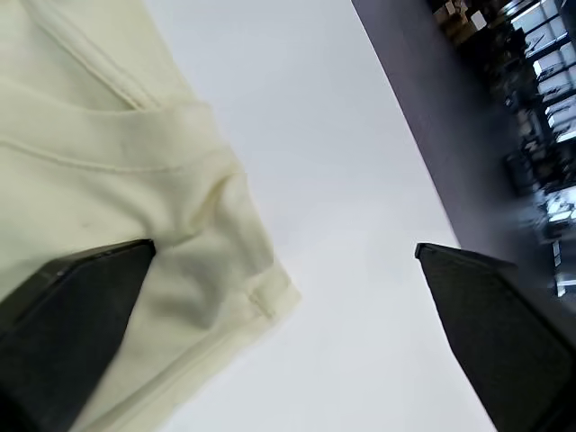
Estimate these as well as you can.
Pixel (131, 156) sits 9 centimeters from the camera.
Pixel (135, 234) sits 9 centimeters from the camera.
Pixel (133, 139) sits 9 centimeters from the camera.
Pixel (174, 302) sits 9 centimeters from the camera.
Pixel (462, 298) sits 7 centimeters from the camera.
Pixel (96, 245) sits 8 centimeters from the camera.
